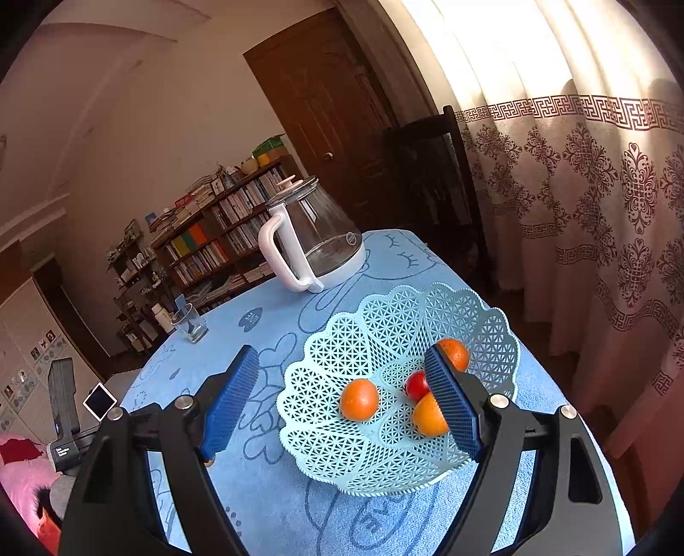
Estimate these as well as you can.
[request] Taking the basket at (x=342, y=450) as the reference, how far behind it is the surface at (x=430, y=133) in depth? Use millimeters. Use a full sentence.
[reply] From the camera, the surface at (x=430, y=133) is more distant than the basket at (x=342, y=450) by 778 mm.
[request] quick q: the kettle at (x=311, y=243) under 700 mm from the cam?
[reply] yep
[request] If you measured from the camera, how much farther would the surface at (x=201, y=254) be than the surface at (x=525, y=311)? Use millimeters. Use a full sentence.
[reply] Depth-wise, the surface at (x=201, y=254) exceeds the surface at (x=525, y=311) by 1336 mm.
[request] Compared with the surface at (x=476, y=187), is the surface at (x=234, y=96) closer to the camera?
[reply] nope
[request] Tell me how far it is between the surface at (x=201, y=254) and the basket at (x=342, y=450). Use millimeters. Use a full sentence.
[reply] The basket at (x=342, y=450) lies at a distance from the surface at (x=201, y=254) of about 2415 mm.
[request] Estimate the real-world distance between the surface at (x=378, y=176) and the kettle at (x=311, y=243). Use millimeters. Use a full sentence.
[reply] The distance of the surface at (x=378, y=176) from the kettle at (x=311, y=243) is about 1649 mm.
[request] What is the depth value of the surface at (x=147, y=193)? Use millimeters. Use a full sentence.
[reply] In camera coordinates, the surface at (x=147, y=193) has a depth of 2051 mm.
